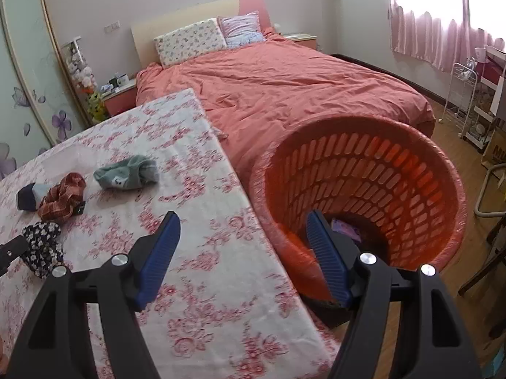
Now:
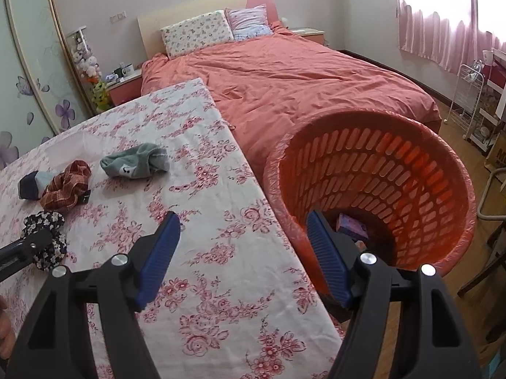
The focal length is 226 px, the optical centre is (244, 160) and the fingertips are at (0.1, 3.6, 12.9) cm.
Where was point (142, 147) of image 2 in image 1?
[132, 159]
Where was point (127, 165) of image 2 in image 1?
[119, 176]
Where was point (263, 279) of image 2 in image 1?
[246, 284]
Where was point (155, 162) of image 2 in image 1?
[145, 173]
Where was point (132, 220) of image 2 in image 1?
[124, 229]
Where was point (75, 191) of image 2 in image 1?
[70, 202]
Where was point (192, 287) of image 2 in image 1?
[179, 292]
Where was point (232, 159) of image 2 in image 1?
[219, 169]
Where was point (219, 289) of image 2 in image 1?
[205, 294]
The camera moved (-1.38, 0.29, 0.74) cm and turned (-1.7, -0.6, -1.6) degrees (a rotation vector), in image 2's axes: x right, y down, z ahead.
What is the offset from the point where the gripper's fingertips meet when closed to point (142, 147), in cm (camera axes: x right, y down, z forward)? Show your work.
In image 1: (132, 159)
Lens distortion: too large to triangulate
Estimated depth ≈ 26.3 cm
Right of the camera ≈ -12.9 cm
Down from the camera ≈ -1.7 cm
From the fingertips = (right, down, depth) - fingertips = (-12.9, -1.7, 26.3) - (0.1, 3.6, 12.9) = (-13.0, -5.3, 13.4) cm
Would the fingertips close on that exact spot? no
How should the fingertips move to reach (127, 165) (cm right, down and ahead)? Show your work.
In image 1: (119, 176)
Lens distortion: too large to triangulate
Estimated depth ≈ 26.2 cm
Right of the camera ≈ -15.0 cm
Down from the camera ≈ 0.7 cm
From the fingertips = (right, down, depth) - fingertips = (-15.0, 0.7, 26.2) - (0.1, 3.6, 12.9) = (-15.1, -2.9, 13.3) cm
Would the fingertips close on that exact spot? no
